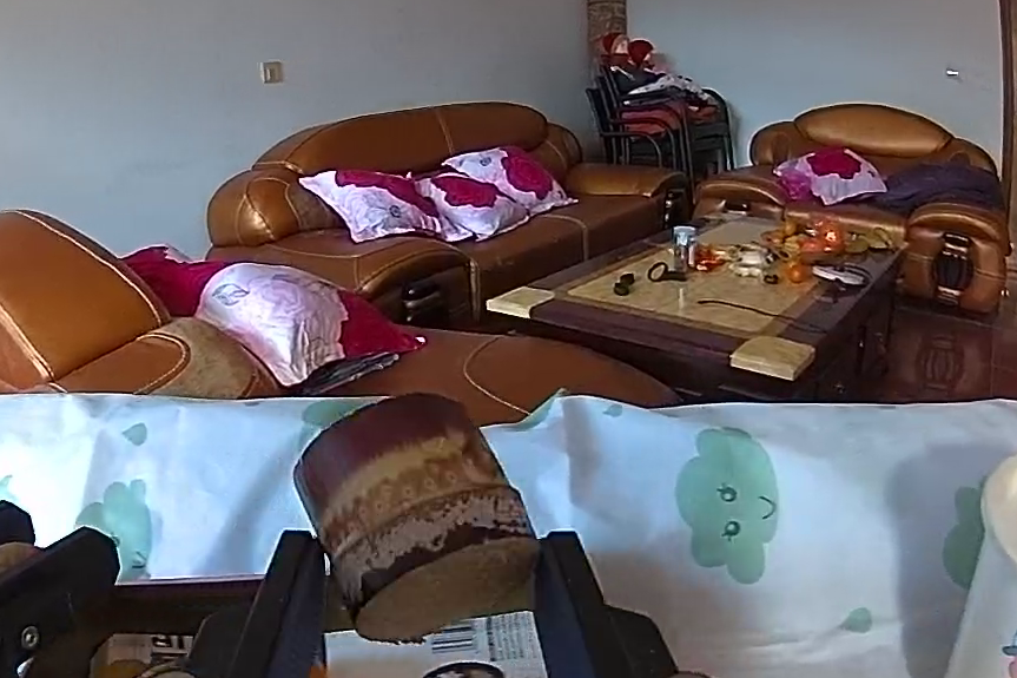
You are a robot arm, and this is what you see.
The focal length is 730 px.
> For my lab report, what is the width of the striped brown cylinder at (x=424, y=530)? [centimeters]
3.0
